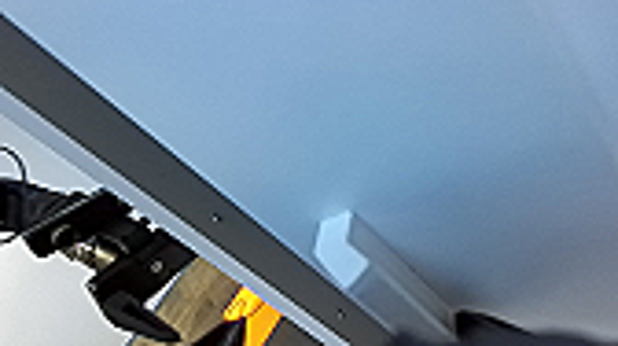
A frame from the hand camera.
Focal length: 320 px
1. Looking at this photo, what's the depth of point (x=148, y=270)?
~288 millimeters
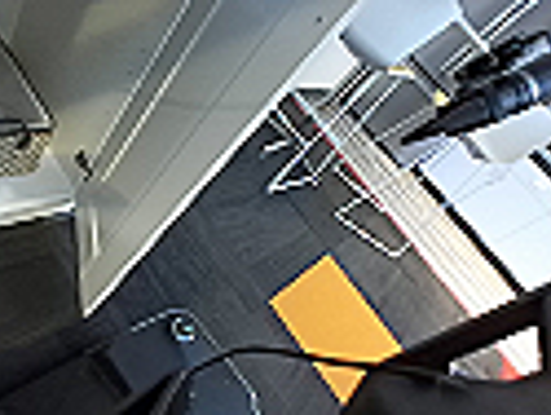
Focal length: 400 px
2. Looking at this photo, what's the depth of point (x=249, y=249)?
~1649 millimeters
